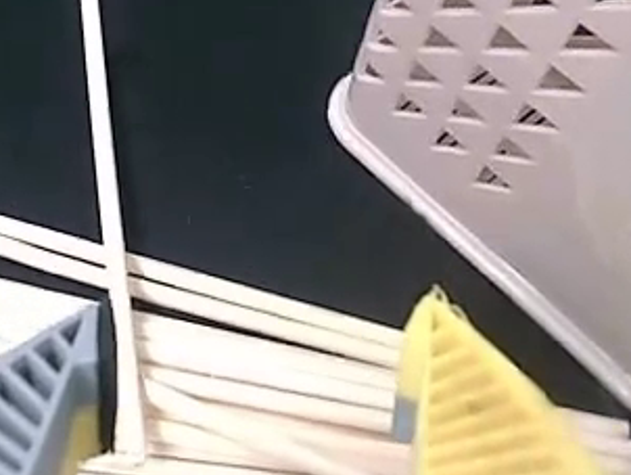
How far away does the spot at 517,465 sit from the point where this was shot (m)?
0.104
Which one is closer to the lens, the spot at 527,42 or the spot at 212,329, in this image?
spot at 527,42
Calculate the distance from the spot at 527,42 to the spot at 517,465. Answer in m.
0.147
0.2 m: is the spot at 195,28 farther than that from the camera?
yes
Under 0.5 m from the camera, the spot at 67,5?
yes
What is the distance between the spot at 195,28 and the spot at 606,250, measured point to point (m)?
0.143
